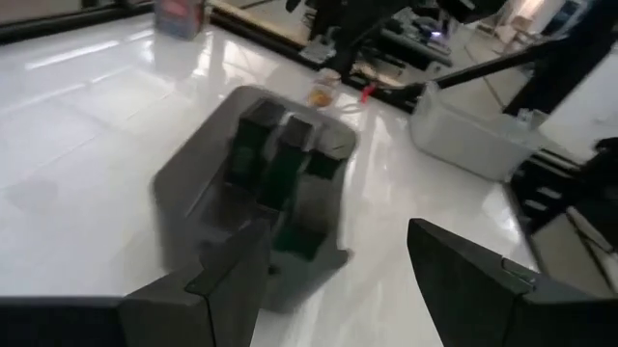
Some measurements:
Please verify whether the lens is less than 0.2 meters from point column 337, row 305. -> no
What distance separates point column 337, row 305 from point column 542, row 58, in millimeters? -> 602
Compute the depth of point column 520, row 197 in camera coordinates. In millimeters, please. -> 699
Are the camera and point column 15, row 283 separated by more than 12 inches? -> no
